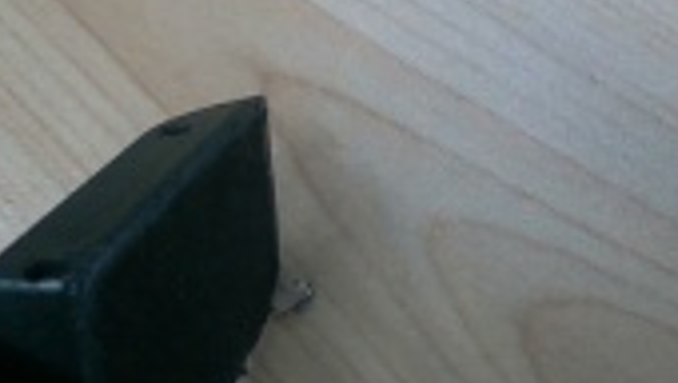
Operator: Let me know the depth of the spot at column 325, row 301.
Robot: Approximately 10.4 centimetres.
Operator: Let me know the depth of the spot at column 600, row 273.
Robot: Approximately 9.8 centimetres.
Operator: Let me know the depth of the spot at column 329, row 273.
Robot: Approximately 10.6 centimetres.
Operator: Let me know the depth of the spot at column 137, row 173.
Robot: Approximately 7.8 centimetres.
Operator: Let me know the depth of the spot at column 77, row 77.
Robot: Approximately 12.4 centimetres.
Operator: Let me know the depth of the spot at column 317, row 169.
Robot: Approximately 11.1 centimetres.
